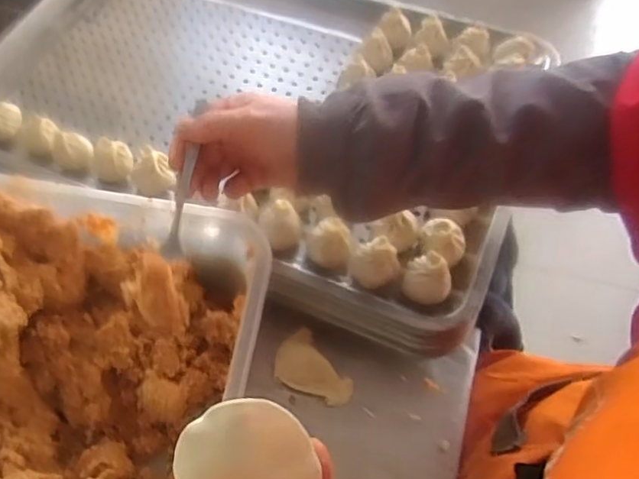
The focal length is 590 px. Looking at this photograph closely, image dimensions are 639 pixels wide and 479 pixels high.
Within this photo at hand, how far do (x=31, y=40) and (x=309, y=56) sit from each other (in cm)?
33.4

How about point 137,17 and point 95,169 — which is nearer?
point 95,169

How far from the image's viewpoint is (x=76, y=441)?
47.1cm

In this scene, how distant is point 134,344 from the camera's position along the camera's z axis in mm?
481

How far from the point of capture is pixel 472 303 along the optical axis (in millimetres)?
504

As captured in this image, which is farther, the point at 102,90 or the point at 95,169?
the point at 102,90

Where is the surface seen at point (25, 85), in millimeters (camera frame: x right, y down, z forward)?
(-336, -176, 621)

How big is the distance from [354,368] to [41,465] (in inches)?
10.96

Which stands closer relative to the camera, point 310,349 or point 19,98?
point 310,349

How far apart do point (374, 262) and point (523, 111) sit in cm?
15.8

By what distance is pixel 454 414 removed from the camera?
52.5 centimetres

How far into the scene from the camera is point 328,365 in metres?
0.538

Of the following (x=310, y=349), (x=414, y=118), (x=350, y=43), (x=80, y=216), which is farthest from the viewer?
(x=350, y=43)

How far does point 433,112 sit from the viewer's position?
40.7 centimetres

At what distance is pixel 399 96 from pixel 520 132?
0.257ft

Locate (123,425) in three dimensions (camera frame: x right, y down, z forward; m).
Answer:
(-0.170, 0.161, 0.479)

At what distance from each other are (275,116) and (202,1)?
40.8 cm

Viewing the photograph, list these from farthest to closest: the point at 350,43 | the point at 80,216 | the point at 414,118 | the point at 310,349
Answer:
the point at 350,43 → the point at 310,349 → the point at 80,216 → the point at 414,118

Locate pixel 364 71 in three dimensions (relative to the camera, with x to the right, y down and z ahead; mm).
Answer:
(40, -174, 636)

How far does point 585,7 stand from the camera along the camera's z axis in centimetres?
215.0

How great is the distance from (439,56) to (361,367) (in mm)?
345

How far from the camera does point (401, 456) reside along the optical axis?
50.6 centimetres

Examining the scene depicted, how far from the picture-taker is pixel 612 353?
146.4 centimetres
